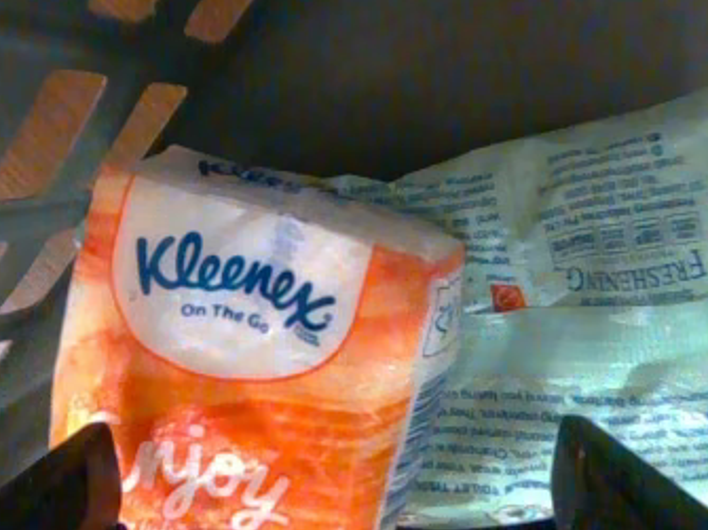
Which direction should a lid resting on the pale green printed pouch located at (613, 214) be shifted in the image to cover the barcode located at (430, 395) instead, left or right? left
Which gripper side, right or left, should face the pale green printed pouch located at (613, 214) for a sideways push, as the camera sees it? right
